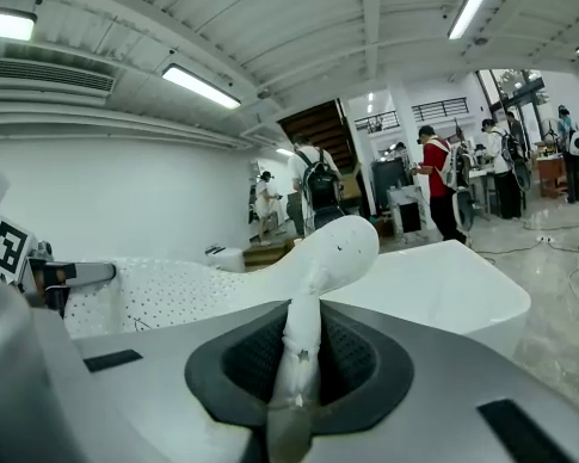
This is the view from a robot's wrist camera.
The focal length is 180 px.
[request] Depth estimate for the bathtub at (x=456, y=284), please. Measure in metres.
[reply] 0.578 metres
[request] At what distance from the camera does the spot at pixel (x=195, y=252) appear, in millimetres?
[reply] 2834 millimetres
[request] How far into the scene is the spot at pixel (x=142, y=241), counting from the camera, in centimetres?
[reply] 211.4 centimetres
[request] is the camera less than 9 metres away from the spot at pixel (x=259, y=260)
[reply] Yes
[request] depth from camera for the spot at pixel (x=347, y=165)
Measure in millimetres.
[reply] 4303 millimetres
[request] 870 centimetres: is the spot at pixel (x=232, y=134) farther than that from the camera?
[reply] No
